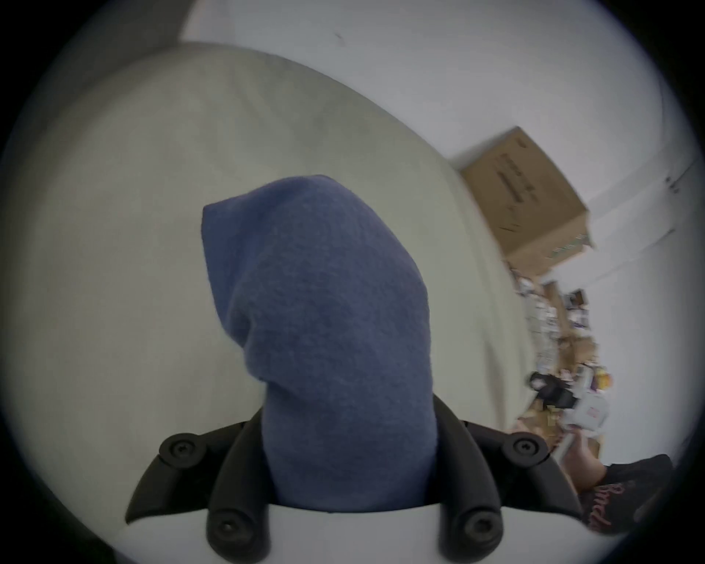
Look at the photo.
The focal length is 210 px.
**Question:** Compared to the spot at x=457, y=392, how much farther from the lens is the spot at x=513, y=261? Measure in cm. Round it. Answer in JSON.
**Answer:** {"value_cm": 58}

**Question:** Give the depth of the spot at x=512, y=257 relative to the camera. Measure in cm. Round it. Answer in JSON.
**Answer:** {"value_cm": 79}

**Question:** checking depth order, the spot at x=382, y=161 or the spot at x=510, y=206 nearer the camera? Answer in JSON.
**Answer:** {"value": "spot at x=382, y=161"}

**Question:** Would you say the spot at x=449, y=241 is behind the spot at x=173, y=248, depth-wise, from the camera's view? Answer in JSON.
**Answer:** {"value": true}

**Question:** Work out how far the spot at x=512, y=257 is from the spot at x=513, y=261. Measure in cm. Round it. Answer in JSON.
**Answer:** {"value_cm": 6}

